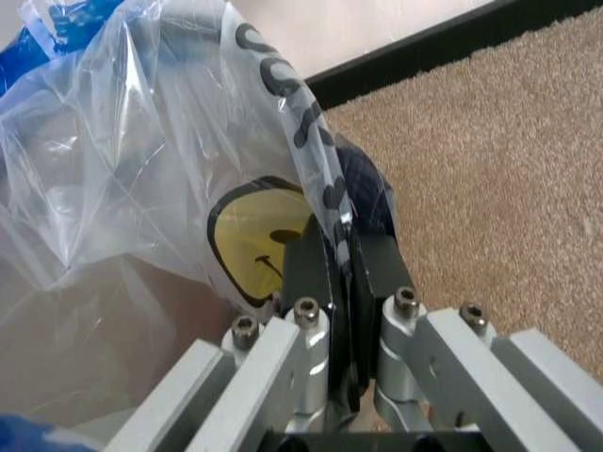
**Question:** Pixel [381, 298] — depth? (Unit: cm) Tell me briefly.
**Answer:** Pixel [381, 298] has a depth from the camera of 9.2 cm.

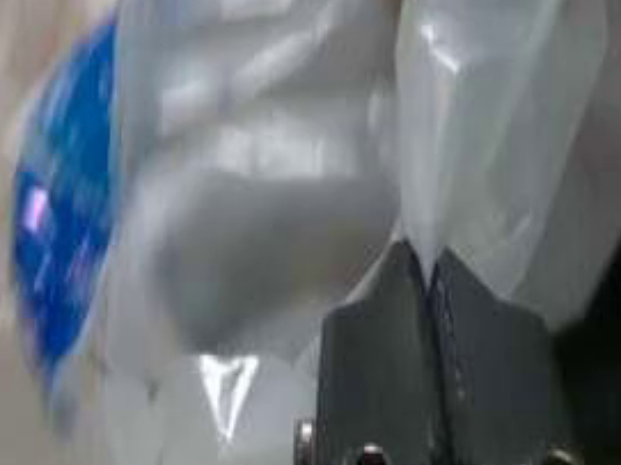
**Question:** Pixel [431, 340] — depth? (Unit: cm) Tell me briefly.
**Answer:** Pixel [431, 340] has a depth from the camera of 12.2 cm.

